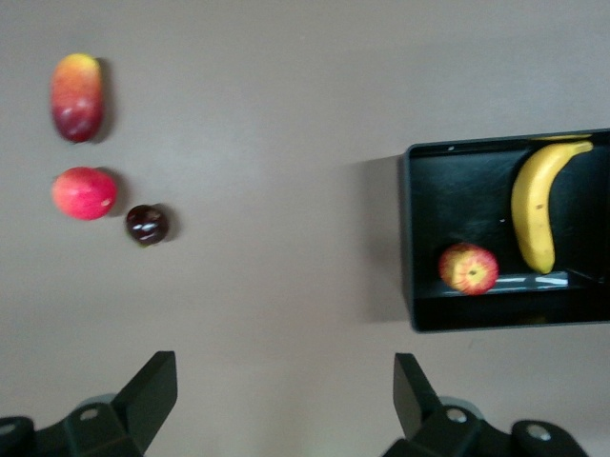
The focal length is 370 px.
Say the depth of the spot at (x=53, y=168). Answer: The spot at (x=53, y=168) sits about 22.4 inches away.
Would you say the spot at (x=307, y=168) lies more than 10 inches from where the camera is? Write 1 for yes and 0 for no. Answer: 1
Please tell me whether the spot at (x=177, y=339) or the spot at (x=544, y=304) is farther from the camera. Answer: The spot at (x=177, y=339) is the farther one.
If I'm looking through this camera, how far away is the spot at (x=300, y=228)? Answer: 22.2 inches from the camera.
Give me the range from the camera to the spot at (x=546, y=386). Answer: I'd say 23.3 inches.
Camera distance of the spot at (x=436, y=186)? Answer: I'd say 21.4 inches.
